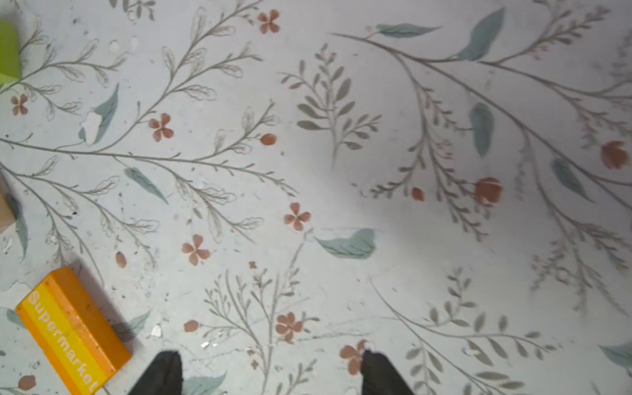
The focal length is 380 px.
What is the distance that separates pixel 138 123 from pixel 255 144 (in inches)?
2.56

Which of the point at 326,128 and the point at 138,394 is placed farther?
the point at 326,128

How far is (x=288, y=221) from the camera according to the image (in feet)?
0.615

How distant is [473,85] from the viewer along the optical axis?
7.10 inches

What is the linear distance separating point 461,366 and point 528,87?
0.401 ft

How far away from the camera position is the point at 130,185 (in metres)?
0.190

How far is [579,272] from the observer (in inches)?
7.21

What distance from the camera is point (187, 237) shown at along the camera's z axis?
190 millimetres

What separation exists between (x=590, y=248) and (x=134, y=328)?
0.219m

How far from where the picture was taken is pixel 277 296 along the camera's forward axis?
0.190 metres

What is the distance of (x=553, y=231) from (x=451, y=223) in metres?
0.042

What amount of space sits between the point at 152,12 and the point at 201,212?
0.104 meters

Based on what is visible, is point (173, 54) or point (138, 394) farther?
point (173, 54)

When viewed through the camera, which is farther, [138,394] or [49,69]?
[49,69]

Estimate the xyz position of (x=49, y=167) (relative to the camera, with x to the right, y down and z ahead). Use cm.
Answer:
(-14.9, -1.5, 19.2)

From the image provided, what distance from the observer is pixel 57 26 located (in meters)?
0.188

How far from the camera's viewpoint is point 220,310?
0.628 feet

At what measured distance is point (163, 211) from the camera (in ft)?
0.624

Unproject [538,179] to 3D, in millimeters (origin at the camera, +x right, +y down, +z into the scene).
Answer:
(98, -9, 182)

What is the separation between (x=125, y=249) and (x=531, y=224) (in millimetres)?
198

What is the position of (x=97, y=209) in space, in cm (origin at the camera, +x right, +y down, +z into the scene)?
(-11.9, 0.6, 19.2)
